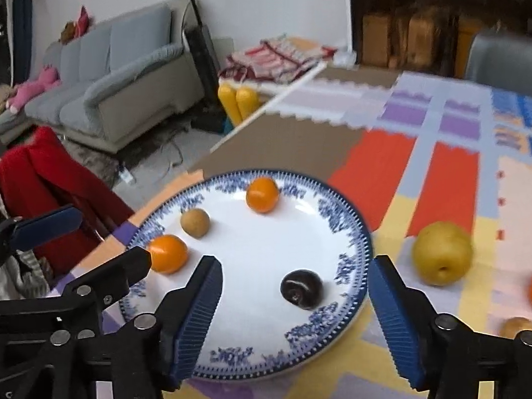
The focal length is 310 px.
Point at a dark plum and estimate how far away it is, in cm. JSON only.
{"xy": [301, 288], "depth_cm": 20.2}
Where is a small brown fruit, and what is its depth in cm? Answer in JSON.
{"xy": [517, 327], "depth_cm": 15.2}
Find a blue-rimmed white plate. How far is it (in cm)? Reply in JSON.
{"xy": [260, 334], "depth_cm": 19.4}
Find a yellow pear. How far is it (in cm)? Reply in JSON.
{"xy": [443, 254], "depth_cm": 19.3}
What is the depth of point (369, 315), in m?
0.205
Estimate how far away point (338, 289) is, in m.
0.215
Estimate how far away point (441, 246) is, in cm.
19.5
